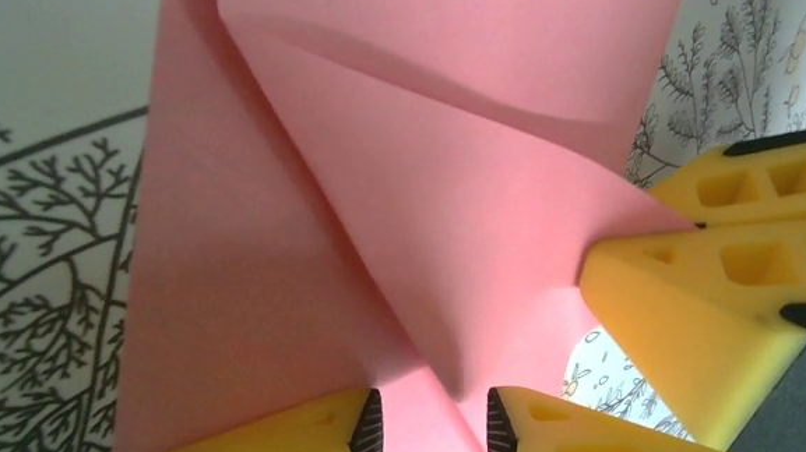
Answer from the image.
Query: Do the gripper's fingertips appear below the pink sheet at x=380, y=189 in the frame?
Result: Yes.
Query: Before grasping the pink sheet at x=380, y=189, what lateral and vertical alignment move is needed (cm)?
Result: Left by 0.8 cm and up by 4.2 cm.
